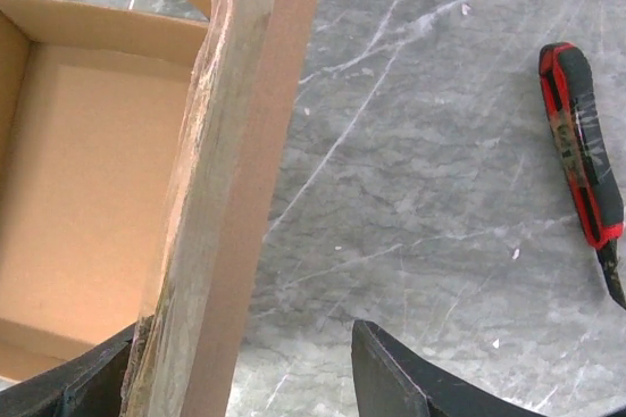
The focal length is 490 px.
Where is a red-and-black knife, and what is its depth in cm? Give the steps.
Location: (566, 85)
Opposite edges: (557, 44), (620, 304)
Size in pixels = sqrt((620 - 557)**2 + (304 - 44)**2) = 268 px
Real size ~ 18.4 cm
Depth = focal length * real size / size in pixels = 490 * 18.4 / 268 = 33.6 cm
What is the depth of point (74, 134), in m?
0.399
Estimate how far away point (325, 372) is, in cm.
37.2
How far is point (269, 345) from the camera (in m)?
0.377
